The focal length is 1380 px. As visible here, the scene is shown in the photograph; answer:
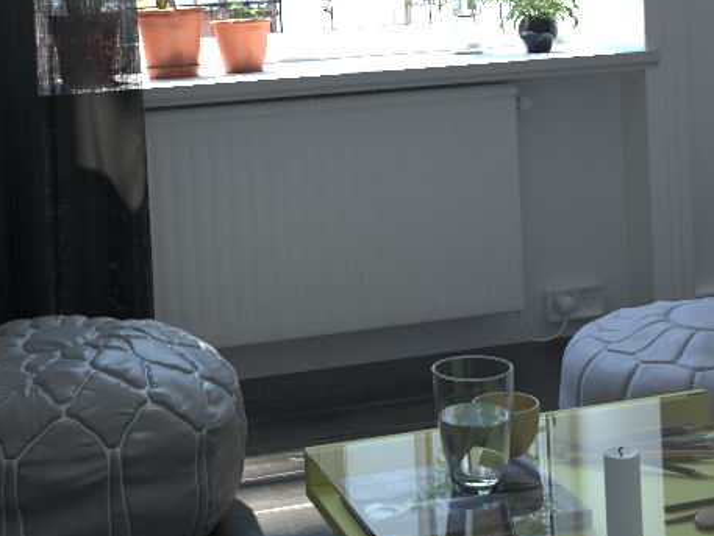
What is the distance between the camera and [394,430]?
317 centimetres

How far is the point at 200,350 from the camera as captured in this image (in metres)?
2.66

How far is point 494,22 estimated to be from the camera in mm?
3987

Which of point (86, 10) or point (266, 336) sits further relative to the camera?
point (266, 336)

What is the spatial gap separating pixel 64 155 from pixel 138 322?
23.3 inches

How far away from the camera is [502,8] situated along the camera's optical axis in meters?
4.00

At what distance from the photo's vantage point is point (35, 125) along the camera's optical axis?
3.02 metres

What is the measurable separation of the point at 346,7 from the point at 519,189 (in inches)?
29.0

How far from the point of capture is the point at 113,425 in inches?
93.4

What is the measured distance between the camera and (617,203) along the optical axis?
3813 millimetres

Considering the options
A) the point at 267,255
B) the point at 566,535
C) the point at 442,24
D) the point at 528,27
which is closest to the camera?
the point at 267,255

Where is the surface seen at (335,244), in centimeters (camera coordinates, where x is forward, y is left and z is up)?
(349, 6, 6)

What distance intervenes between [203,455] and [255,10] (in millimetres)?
1444

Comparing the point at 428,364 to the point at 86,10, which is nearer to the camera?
the point at 86,10

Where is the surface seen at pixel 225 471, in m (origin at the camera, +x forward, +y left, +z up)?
(2.56, 0.24, -0.36)

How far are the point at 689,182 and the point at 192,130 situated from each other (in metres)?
1.34

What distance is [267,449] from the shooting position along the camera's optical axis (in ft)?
10.1

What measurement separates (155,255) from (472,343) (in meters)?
0.92

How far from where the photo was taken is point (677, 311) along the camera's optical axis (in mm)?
2548

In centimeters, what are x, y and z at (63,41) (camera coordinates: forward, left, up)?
(305, 66, 50)

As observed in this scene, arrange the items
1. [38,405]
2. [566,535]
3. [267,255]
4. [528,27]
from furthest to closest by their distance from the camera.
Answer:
[566,535] → [528,27] → [267,255] → [38,405]

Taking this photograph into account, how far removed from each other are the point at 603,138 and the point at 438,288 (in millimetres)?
633

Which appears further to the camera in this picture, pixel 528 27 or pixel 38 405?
pixel 528 27
